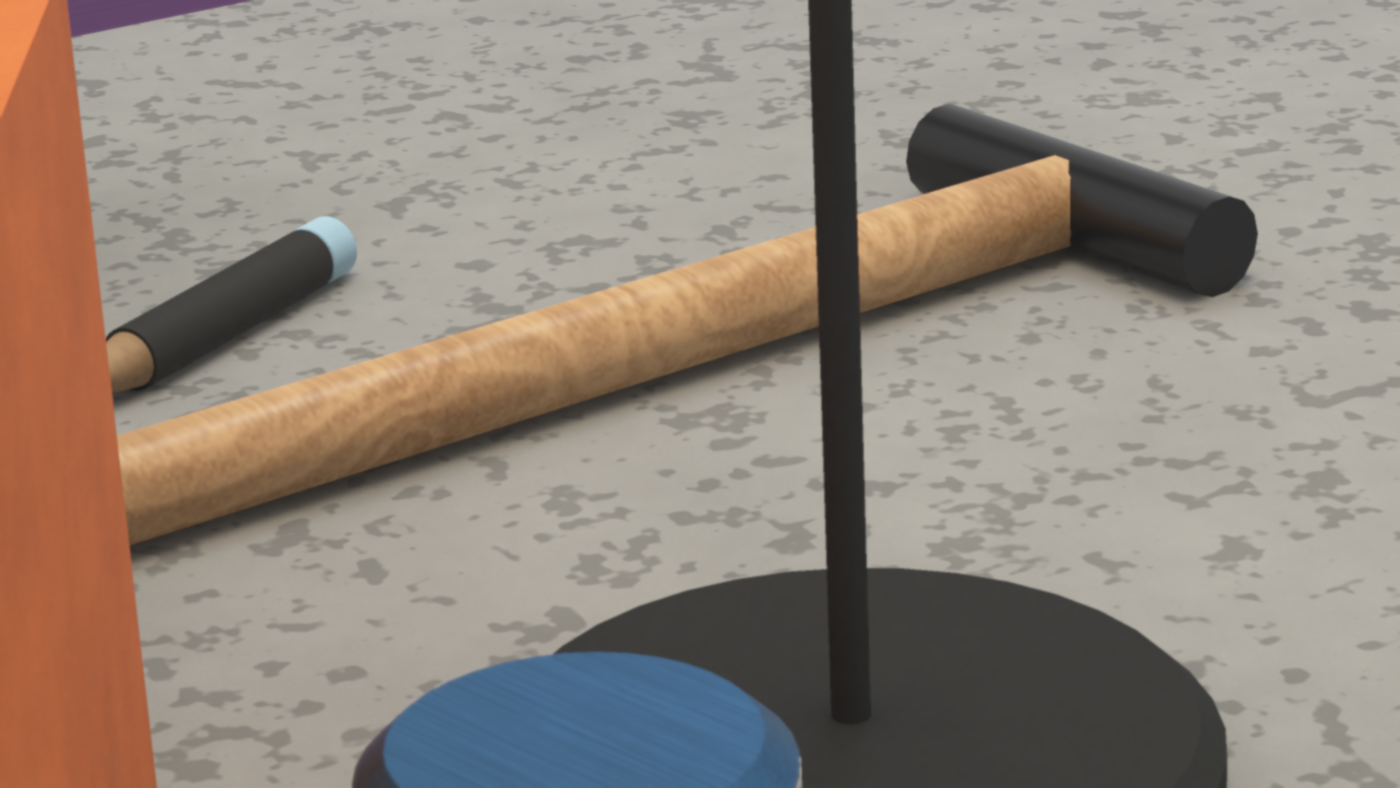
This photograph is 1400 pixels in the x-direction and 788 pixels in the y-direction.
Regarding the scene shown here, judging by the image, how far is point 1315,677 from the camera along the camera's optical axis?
71.3cm

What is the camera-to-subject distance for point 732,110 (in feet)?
3.538

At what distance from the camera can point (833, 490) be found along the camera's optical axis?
2.119ft

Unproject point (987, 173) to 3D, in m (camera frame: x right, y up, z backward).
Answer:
(0.078, 0.060, -0.959)

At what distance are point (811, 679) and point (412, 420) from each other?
17.3cm

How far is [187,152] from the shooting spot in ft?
3.487

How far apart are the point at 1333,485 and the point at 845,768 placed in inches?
7.79

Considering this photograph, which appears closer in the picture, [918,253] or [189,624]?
[189,624]

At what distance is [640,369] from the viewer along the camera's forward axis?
861mm

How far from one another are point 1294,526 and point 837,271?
194mm

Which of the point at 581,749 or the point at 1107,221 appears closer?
the point at 581,749

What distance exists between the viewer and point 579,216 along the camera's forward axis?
3.260ft

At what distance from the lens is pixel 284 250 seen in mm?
929

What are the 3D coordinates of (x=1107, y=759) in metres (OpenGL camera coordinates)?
(0.075, -0.067, -0.647)

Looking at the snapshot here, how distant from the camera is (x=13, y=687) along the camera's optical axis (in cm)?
51.1

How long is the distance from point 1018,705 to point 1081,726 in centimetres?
1.4
